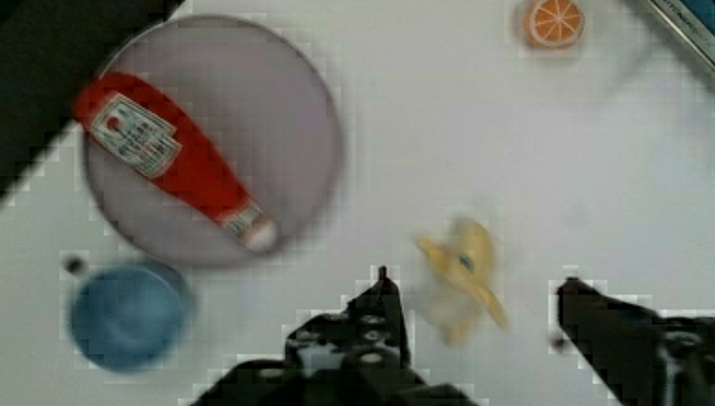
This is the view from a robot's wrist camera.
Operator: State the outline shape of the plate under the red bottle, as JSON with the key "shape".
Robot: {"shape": "round"}
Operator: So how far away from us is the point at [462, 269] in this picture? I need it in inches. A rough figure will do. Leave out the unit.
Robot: 23
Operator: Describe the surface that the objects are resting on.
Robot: The objects are on a plain, smooth white surface.
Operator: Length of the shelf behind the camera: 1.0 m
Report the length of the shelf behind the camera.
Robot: The shelf behind the camera is 1.0 m long.
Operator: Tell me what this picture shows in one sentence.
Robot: A red bottle lies on a round plate on a white surface, with a blue cup, a blurry yellow object and a small orange-slice item nearby, and black gripper parts at the bottom edge.
